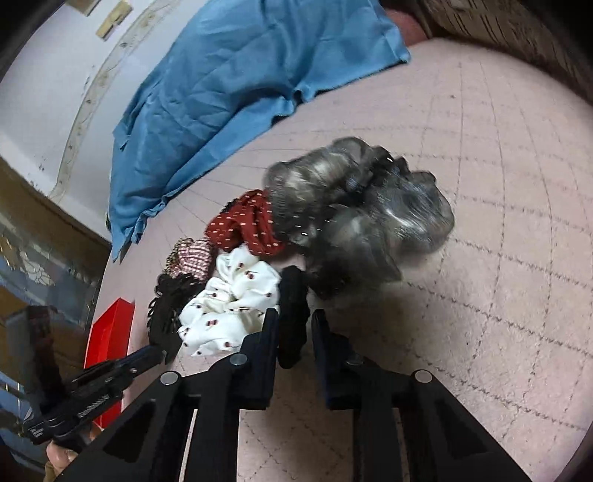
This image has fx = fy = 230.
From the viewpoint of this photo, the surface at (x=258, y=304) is 144 millimetres away.
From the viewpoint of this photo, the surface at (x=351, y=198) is 112 millimetres away.
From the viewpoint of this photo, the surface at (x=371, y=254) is 80 millimetres away.
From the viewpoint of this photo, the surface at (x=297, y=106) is 344 millimetres away.
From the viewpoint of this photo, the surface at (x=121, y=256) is 612 millimetres away.
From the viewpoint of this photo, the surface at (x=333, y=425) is 96 millimetres away.
